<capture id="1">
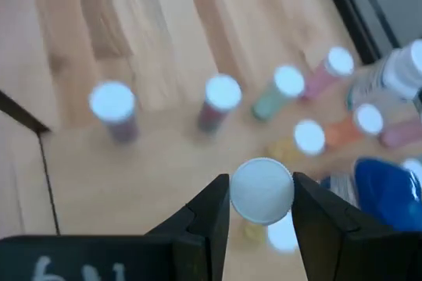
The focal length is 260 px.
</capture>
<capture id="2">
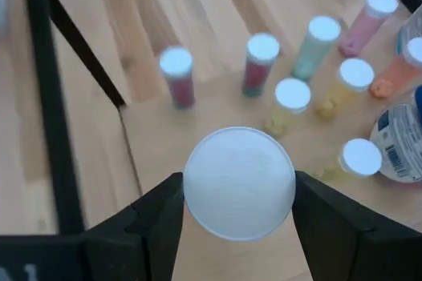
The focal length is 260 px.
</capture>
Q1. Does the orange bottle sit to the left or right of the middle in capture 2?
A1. Right.

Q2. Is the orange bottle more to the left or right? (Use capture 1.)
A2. Right.

